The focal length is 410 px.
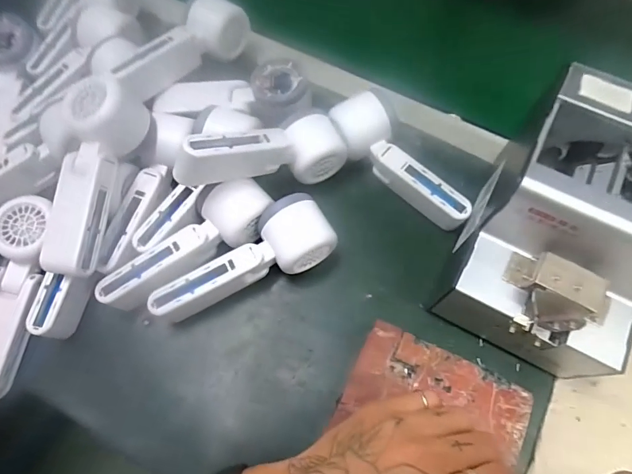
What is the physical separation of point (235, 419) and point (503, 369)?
23.3cm

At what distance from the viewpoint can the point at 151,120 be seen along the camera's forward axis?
37.7 cm

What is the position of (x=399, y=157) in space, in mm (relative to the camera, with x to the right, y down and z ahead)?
(79, -75, 389)

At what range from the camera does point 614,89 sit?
0.288m

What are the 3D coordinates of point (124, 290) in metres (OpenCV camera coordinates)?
(-0.160, 0.045, 0.345)

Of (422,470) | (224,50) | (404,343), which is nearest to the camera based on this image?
(422,470)

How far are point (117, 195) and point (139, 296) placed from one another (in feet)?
0.298

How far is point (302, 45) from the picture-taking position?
35.16 inches

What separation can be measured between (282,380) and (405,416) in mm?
130

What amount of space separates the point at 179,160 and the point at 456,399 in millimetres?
280

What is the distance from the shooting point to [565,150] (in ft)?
1.088

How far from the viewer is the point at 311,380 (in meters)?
0.355

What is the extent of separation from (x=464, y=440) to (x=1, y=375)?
35.5cm

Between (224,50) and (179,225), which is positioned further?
(224,50)

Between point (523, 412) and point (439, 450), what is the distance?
0.350 ft

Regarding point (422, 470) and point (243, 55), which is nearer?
point (422, 470)

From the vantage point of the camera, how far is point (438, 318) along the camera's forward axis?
0.371 meters

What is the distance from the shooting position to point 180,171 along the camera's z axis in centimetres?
32.5

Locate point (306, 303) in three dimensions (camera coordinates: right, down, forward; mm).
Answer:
(-9, 61, 381)

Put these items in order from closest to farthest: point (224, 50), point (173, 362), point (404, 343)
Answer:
point (404, 343)
point (173, 362)
point (224, 50)

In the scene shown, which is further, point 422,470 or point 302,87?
point 302,87

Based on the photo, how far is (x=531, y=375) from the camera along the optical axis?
1.160ft

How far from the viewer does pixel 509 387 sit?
31.4 cm
